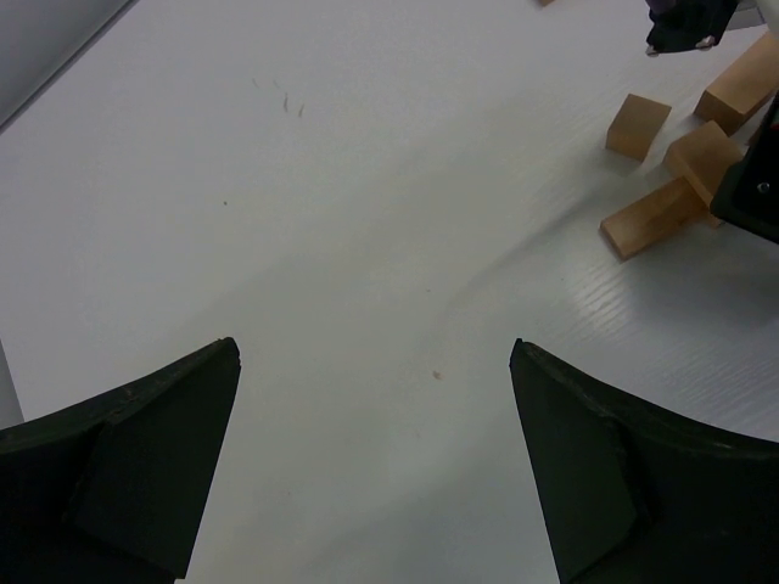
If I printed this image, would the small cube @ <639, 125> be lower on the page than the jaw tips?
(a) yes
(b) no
b
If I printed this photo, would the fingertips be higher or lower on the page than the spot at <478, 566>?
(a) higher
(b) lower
a
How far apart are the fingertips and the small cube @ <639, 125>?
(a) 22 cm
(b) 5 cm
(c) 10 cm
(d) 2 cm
a
